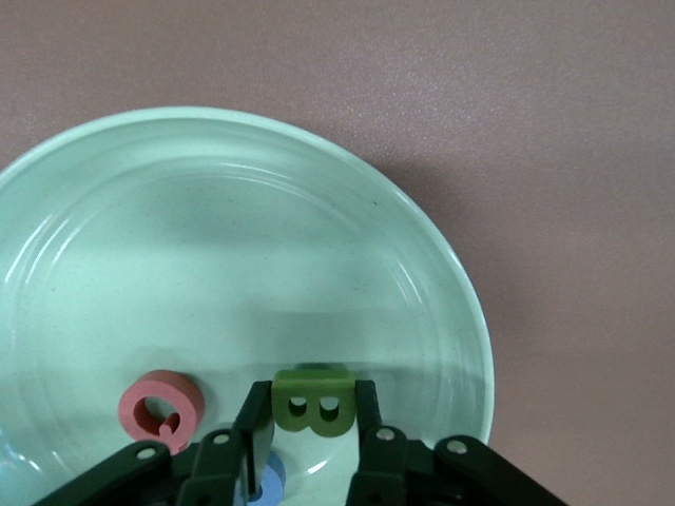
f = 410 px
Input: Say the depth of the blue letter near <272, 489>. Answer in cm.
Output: 16.8 centimetres
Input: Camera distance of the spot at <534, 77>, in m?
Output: 0.137 metres
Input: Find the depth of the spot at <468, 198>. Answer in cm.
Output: 14.7 centimetres
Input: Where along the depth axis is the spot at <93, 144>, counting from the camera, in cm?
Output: 12.8 centimetres
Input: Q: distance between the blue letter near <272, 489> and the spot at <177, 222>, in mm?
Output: 115 millimetres
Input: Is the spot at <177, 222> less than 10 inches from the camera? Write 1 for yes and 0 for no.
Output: 1
